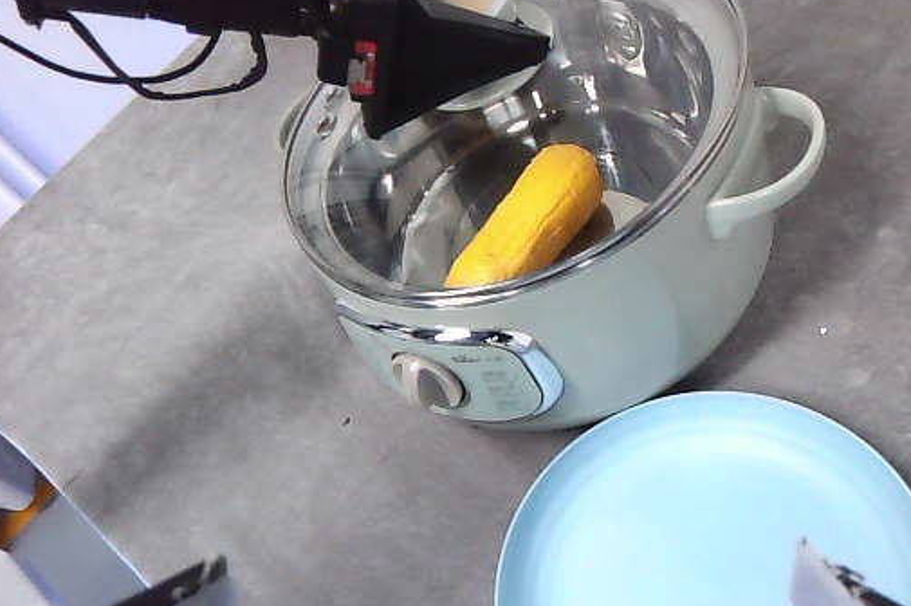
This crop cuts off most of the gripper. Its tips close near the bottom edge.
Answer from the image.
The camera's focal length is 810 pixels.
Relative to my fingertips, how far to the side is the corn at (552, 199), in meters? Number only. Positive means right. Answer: 0.018
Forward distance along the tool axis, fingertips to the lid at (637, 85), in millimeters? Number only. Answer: 388
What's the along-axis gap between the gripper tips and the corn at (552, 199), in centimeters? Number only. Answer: 33.2
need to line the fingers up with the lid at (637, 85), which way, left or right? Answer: right
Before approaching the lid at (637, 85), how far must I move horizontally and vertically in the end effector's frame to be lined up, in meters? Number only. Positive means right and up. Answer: 0.067, 0.083
